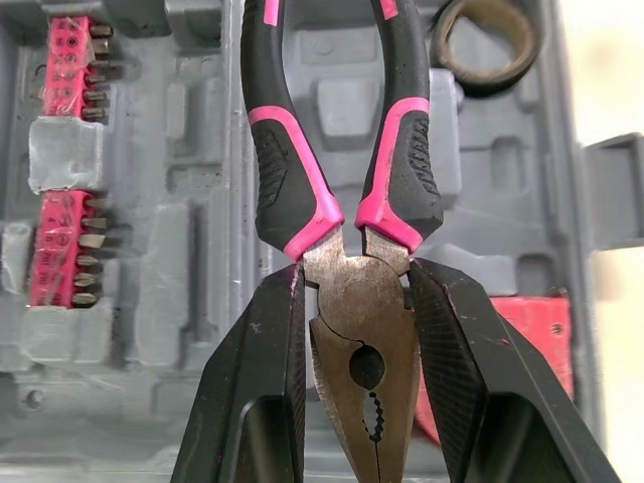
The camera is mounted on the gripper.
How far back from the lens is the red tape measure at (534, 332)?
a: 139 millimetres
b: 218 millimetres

a

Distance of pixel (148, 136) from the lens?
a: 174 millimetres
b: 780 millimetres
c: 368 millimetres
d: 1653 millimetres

a

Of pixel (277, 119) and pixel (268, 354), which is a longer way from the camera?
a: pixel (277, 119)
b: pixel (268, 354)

a

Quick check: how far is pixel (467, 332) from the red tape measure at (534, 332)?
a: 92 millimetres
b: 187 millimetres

a

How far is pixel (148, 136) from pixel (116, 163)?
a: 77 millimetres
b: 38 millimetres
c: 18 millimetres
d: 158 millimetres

c

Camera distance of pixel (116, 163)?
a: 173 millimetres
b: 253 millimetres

a

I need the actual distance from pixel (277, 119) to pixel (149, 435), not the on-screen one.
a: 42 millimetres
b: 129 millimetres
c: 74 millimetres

b

